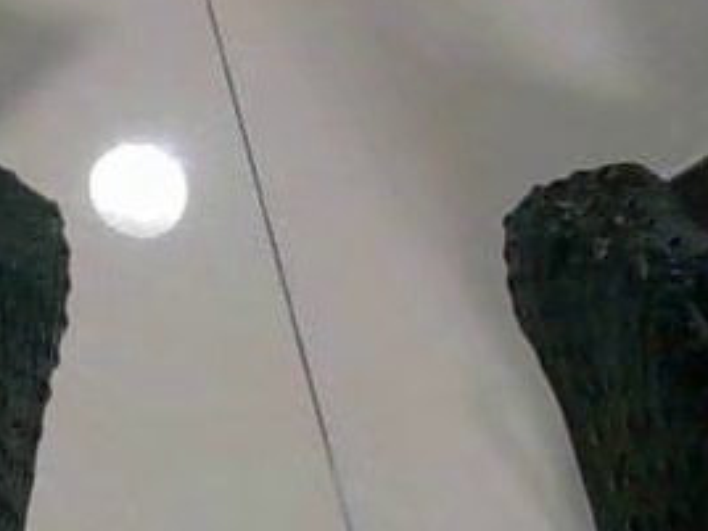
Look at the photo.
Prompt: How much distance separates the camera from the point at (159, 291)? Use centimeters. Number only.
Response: 65.9

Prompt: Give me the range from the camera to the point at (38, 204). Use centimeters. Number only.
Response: 9.5

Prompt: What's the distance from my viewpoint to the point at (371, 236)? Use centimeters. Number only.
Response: 74.4

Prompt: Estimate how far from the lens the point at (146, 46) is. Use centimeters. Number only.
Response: 72.6

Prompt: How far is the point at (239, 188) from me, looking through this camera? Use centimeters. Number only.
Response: 71.3

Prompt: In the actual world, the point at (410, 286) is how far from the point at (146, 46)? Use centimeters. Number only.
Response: 24.5

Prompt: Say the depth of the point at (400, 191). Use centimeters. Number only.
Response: 76.9

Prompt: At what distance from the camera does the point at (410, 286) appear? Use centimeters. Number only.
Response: 74.1

